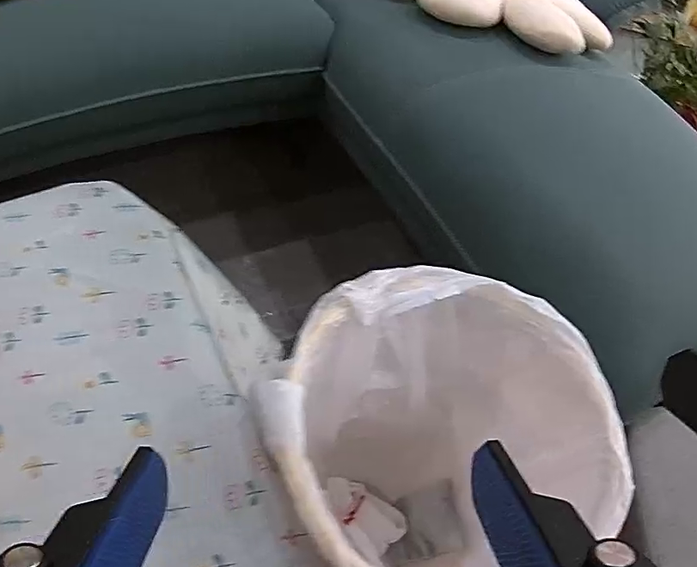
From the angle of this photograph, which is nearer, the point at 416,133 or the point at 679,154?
the point at 416,133

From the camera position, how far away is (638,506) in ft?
1.729

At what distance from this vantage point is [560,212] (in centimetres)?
60.8

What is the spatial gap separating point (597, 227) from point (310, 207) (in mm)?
633

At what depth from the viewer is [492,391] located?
17.81 inches

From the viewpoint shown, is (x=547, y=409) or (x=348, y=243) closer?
(x=547, y=409)

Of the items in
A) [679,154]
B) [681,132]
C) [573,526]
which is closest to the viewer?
[573,526]

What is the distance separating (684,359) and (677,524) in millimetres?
575

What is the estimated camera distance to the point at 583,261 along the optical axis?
0.579 m

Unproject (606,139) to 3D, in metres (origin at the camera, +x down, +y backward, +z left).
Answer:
(-0.223, -0.727, -0.398)

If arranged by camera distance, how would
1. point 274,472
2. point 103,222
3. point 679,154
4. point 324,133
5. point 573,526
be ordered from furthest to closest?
point 324,133 → point 679,154 → point 103,222 → point 274,472 → point 573,526

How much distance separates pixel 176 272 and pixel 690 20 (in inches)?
99.23

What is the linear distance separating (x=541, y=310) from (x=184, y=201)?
2.696 ft

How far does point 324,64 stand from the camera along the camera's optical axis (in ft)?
2.879

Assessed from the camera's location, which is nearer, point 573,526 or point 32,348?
point 573,526

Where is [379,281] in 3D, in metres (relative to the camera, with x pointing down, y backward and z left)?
(-0.001, -0.371, -0.022)

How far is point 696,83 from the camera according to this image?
1.381 meters

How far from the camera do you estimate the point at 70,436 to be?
28.2 cm

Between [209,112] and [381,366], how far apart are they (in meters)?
0.619

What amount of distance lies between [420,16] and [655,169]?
0.478m

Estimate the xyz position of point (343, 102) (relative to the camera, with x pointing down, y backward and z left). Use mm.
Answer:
(-299, -843, 6)

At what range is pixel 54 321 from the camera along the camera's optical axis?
0.328 metres

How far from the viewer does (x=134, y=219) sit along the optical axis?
0.402 m
